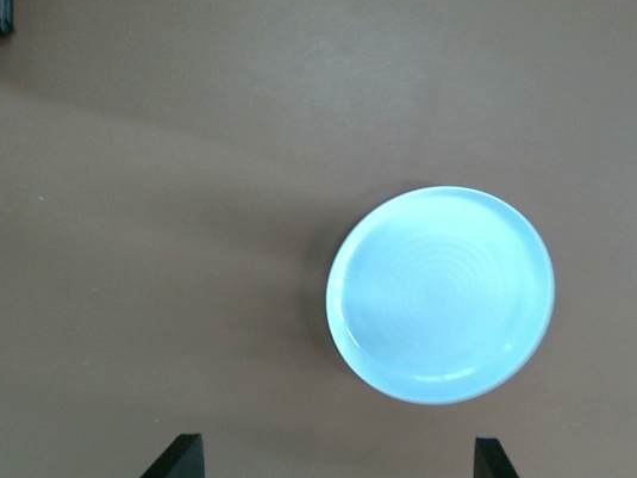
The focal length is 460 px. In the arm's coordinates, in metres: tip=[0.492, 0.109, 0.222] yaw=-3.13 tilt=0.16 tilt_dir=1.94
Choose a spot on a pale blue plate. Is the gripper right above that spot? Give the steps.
Pale blue plate: pixel (442, 293)
Spot straight below the gripper: (342, 283)
Error right in the image ≈ 0.083 m
Error up in the image ≈ -0.012 m
Image right, in the arm's axes = (cos(yaw), sin(yaw)) = (cos(-3.13), sin(-3.13)) = (-1.000, -0.012)
Image up, in the arm's axes = (-sin(yaw), cos(yaw)) = (0.012, -1.000)
Move = error right * image right + error up * image up = 0.083 * (-1.000, -0.012) + (-0.012) * (0.012, -1.000) = (-0.083, 0.011) m
Goal = tip + move = (0.492, 0.109) + (-0.083, 0.011) = (0.409, 0.120) m
Length of the move = sqrt((-0.083)^2 + 0.011^2) = 0.084 m
Lined up (within 0.02 m)? 0.084 >= 0.02, so no
